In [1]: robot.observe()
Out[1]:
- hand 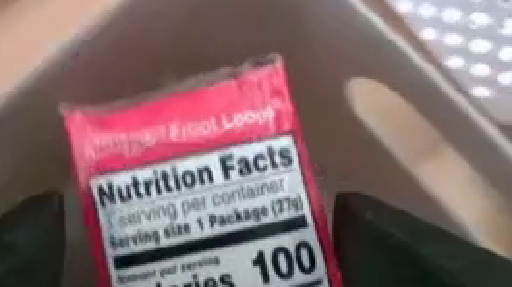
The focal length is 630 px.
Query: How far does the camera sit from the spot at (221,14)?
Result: approx. 12.6 centimeters
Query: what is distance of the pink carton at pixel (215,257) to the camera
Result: approx. 10.0 centimeters
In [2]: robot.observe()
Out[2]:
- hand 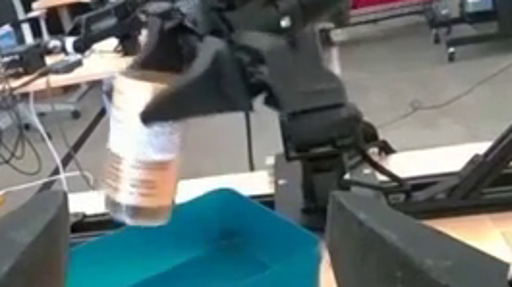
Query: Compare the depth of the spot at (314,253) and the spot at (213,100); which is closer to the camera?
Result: the spot at (213,100)
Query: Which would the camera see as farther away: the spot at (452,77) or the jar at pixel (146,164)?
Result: the spot at (452,77)
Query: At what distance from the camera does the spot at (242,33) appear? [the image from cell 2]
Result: approx. 47.3 centimeters
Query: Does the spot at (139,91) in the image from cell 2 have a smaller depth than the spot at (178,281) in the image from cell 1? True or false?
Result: false
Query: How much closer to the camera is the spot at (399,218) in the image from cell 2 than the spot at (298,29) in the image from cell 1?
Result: 3.4 centimeters
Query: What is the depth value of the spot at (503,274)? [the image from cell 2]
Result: approx. 7.9 centimeters
